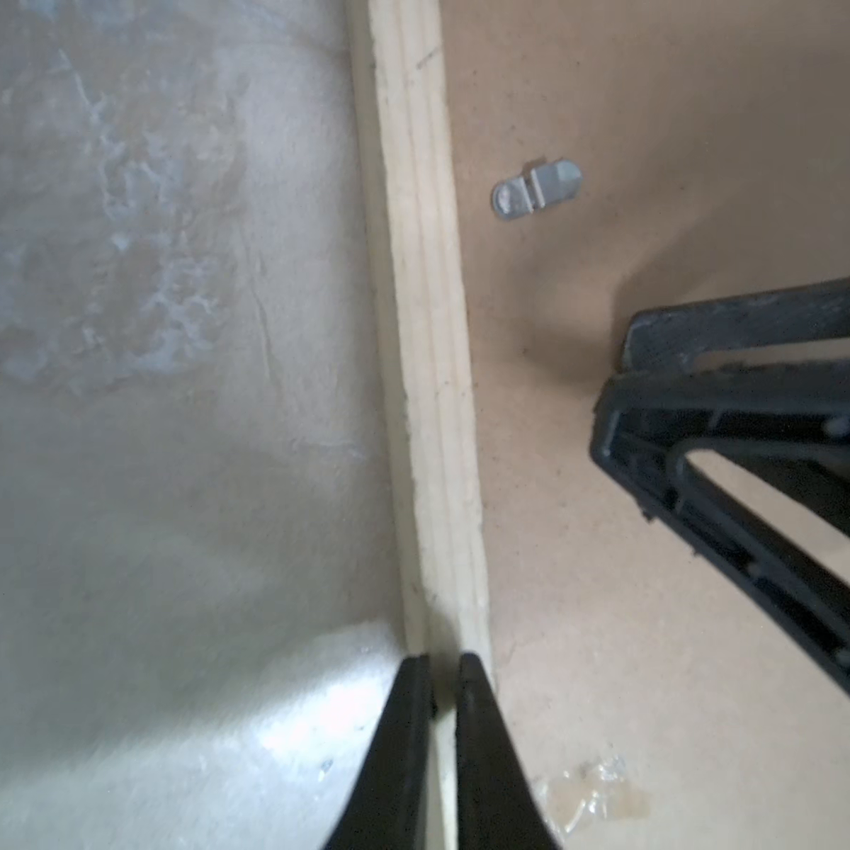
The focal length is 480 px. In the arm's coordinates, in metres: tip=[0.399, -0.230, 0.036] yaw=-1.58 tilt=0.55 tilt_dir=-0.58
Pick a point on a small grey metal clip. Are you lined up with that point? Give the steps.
Small grey metal clip: at (550, 184)
Where the gripper would land: (410, 638)
Error right in the picture ≈ 0.032 m
Error up in the picture ≈ 0.102 m
Picture right, in the arm's axes = (cos(yaw), sin(yaw)) = (cos(-1.58), sin(-1.58)) = (-0.009, -1.000)
Picture up, in the arm's axes = (-sin(yaw), cos(yaw)) = (1.000, -0.009)
Move = error right × picture right + error up × picture up = 0.032 × (-0.009, -1.000) + 0.102 × (1.000, -0.009) = (0.102, -0.033) m
New position = tip + move = (0.399, -0.230) + (0.102, -0.033) = (0.501, -0.263) m
Distance to move = √(0.102² + (-0.033)²) = 0.107 m
Lined up (within 0.02 m)? 0.107 ≥ 0.02, so no
